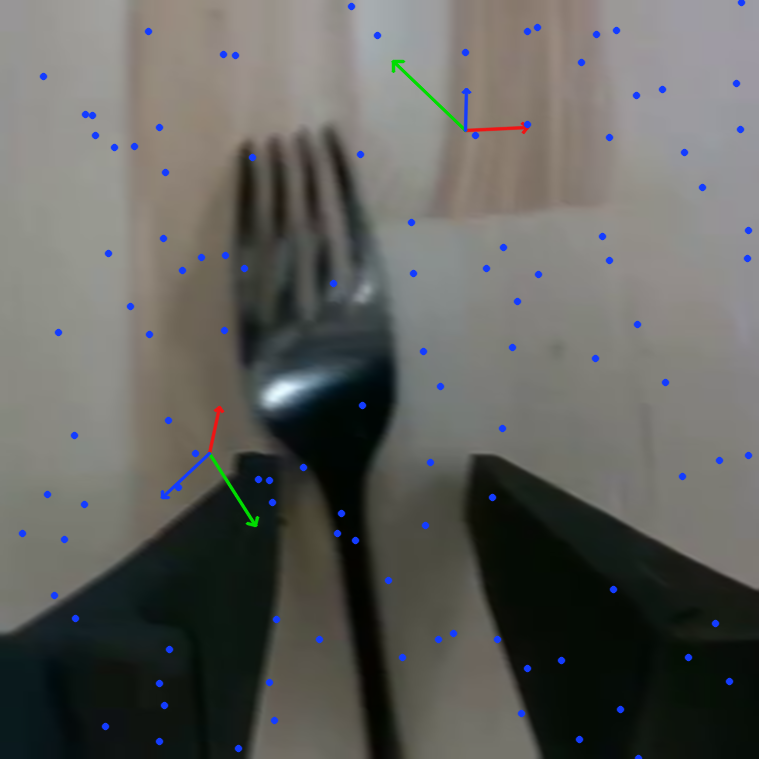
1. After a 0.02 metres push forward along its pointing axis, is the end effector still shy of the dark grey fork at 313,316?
nope
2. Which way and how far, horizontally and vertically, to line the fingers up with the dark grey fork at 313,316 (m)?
Roughly 0.012 metres to the left and 0.026 metres up.
